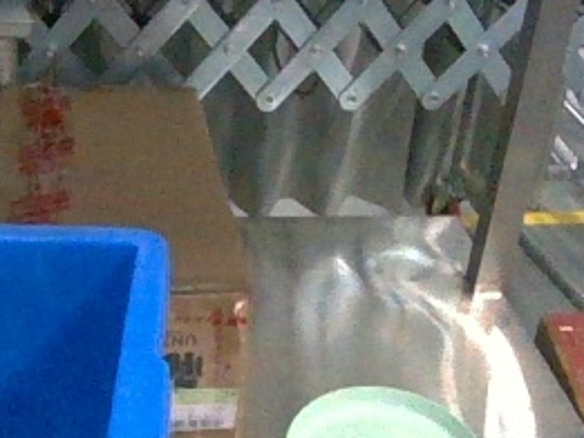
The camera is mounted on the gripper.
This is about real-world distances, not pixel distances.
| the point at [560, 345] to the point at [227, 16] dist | 0.580 meters |
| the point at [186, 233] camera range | 0.832 meters |
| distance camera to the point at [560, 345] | 1.123 meters |
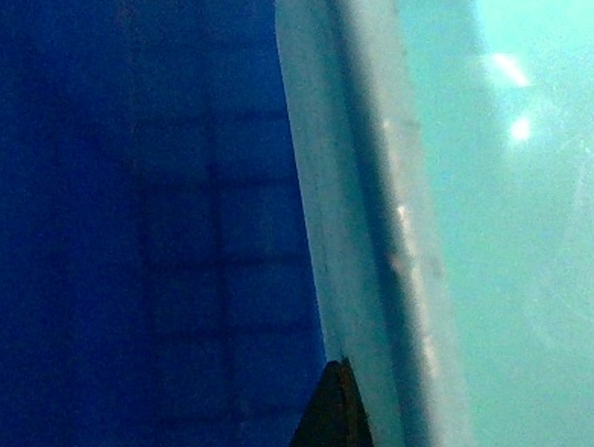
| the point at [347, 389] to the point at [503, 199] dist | 0.082 meters |
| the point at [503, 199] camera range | 0.153 meters |
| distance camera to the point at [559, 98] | 0.158 meters |
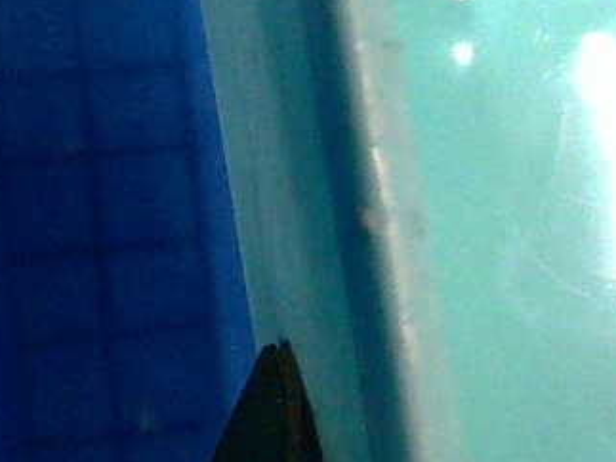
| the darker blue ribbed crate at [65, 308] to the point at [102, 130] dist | 0.056 meters |
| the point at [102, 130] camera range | 0.237 meters |
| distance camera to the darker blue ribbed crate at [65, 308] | 0.229 meters |
